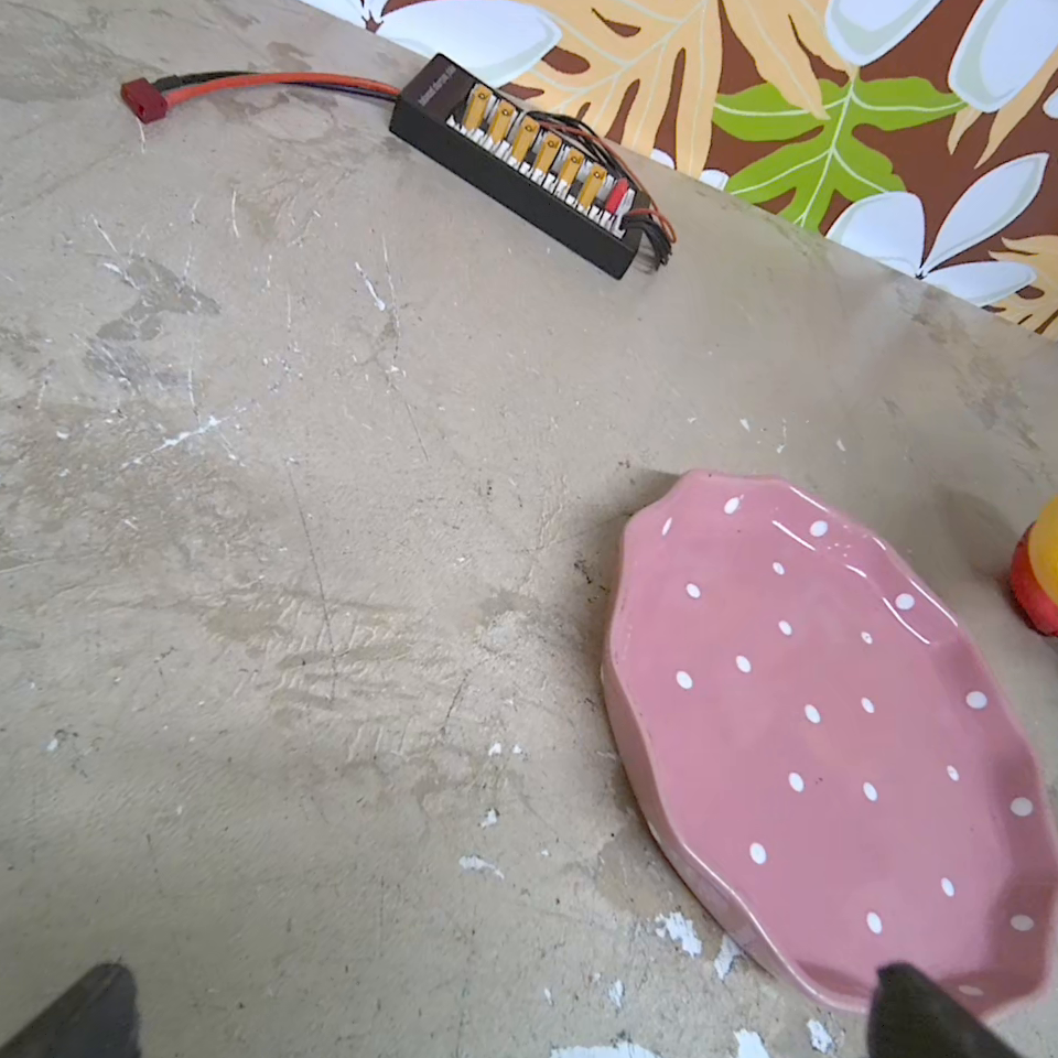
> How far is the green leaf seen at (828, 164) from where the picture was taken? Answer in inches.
It's about 22.4 in away.
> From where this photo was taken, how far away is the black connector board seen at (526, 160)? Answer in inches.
That's 15.4 in.
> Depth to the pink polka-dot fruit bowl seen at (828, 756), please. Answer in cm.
Looks like 26.6 cm.
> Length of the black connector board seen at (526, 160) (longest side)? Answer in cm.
Looks like 13.7 cm.
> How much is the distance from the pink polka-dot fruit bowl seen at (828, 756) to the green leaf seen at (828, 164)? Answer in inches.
Estimated: 19.2 in.
